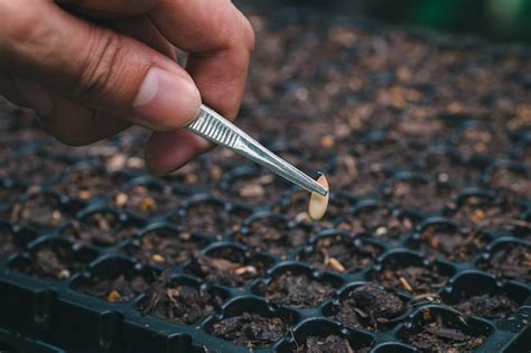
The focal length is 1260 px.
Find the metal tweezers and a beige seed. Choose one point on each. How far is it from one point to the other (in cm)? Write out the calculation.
Metal tweezers: pixel (249, 148), depth ≈ 32.5 cm
Beige seed: pixel (318, 202), depth ≈ 35.0 cm
Difference in the image plane ≈ 2.4 cm
Depth difference = 35.0 - 32.5 = 2.5 cm
Distance = √(difference in the image plane² + depth difference²) = √(2.4² + 2.5²) = 3.5 cm
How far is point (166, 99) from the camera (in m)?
0.31
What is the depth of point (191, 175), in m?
0.45
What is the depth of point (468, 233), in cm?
39.2
